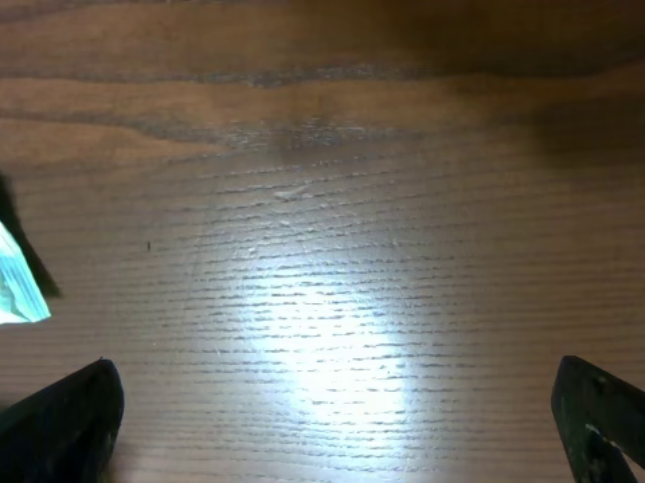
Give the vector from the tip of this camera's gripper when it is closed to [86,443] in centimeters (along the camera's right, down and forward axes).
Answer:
(-4.7, 0.5, -1.0)

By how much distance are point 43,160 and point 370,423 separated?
0.550ft

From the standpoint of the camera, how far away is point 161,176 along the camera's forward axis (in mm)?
161

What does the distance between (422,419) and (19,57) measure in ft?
0.676

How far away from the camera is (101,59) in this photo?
150mm

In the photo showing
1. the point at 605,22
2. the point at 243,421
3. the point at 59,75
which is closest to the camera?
the point at 605,22

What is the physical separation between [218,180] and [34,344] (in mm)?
119

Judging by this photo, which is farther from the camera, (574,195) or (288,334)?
(288,334)

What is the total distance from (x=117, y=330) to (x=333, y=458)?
4.33 inches

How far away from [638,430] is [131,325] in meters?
0.176

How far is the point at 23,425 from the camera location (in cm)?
6.8

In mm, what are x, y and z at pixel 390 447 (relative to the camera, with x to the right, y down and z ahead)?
(30, 90, 189)

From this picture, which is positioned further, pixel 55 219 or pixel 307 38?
pixel 55 219

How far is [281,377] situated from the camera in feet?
0.603

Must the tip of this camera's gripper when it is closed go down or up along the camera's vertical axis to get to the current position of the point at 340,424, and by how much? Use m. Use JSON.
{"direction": "down", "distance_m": 0.045}

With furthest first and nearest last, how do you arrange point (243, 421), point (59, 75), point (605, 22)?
1. point (243, 421)
2. point (59, 75)
3. point (605, 22)

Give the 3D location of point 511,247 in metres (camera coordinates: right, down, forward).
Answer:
(0.067, 0.002, 0.153)

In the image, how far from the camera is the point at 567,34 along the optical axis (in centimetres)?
13.0

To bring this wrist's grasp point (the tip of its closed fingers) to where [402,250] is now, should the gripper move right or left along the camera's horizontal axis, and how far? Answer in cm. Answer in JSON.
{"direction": "right", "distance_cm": 2.8}

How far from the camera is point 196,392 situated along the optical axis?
19.2cm

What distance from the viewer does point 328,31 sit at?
138 millimetres

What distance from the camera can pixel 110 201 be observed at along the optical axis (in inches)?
6.59

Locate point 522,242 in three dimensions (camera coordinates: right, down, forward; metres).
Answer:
(0.070, 0.000, 0.152)

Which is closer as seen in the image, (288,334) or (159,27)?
(159,27)

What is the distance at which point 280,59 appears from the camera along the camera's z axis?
5.63 inches

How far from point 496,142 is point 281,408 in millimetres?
137

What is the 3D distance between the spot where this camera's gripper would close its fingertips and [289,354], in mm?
87
